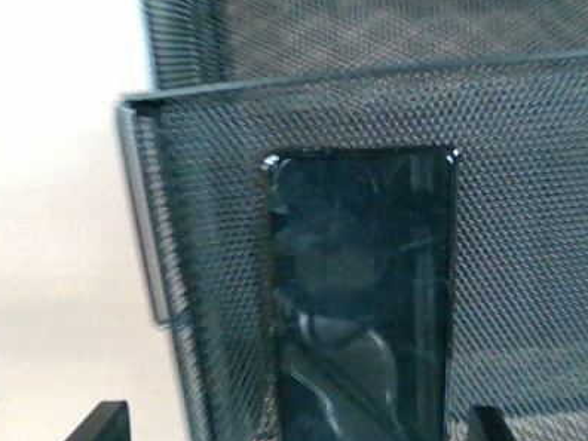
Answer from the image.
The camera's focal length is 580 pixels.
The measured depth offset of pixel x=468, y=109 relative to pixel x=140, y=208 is ninety-nine millimetres.
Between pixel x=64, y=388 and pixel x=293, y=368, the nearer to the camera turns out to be pixel x=293, y=368.
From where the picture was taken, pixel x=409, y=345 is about two hundred twenty-seven millimetres away.
